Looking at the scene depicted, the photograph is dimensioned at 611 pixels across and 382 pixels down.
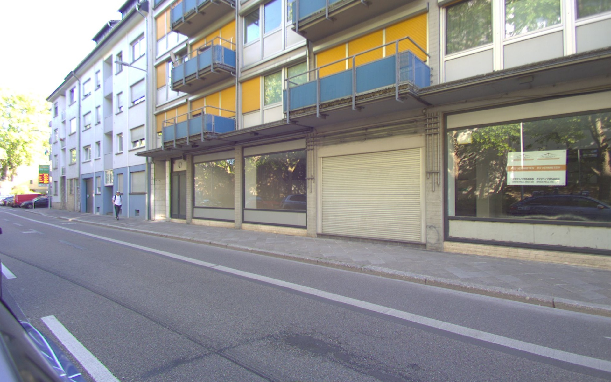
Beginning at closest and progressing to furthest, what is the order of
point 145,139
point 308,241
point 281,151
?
1. point 308,241
2. point 281,151
3. point 145,139

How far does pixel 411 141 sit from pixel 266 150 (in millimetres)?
5693

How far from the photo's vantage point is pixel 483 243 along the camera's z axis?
7226 millimetres

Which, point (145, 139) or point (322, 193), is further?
point (145, 139)

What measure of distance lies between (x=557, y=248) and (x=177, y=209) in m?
15.5

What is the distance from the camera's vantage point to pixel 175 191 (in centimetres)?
1691

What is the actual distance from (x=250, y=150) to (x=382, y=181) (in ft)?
19.7

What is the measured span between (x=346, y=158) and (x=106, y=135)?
22.5 metres

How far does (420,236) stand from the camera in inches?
324

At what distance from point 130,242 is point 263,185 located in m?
9.12

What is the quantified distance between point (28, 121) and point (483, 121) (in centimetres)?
9501

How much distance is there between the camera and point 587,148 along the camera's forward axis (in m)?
11.1

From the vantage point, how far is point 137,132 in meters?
20.3

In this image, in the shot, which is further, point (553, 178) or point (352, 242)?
point (352, 242)

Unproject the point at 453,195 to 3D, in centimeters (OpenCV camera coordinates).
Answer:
(387, 13, 806)

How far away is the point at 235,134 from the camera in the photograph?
11.7 m

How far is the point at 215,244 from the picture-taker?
10.2 metres

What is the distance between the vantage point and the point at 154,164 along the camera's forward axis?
18462 mm

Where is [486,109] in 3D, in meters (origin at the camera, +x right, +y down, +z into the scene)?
(4.24, -1.78, 7.27)

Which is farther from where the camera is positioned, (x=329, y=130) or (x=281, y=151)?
(x=281, y=151)

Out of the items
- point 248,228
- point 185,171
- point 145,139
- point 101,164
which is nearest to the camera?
point 248,228

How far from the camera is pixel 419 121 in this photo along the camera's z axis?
823cm

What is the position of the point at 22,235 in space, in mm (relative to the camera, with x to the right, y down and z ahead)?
(-11716, 1864, 13356)
